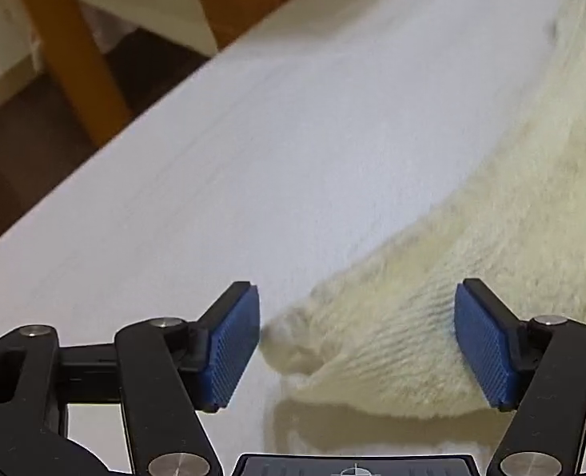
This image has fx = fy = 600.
The depth of the spot at [154, 53] is 157.4 centimeters.
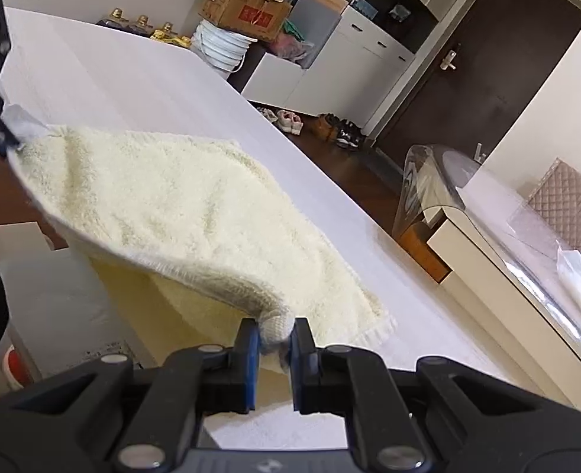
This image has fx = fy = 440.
The depth of the spot at [15, 438] is 5.2 centimeters.
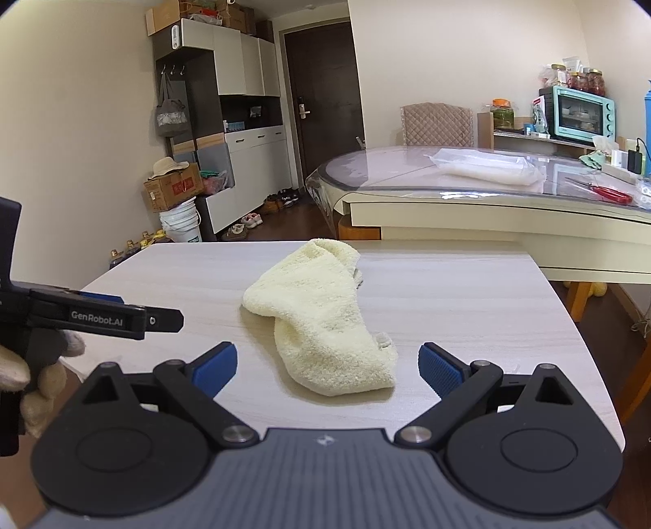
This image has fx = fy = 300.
The depth of the spot at [209, 339] is 30.6 centimeters.
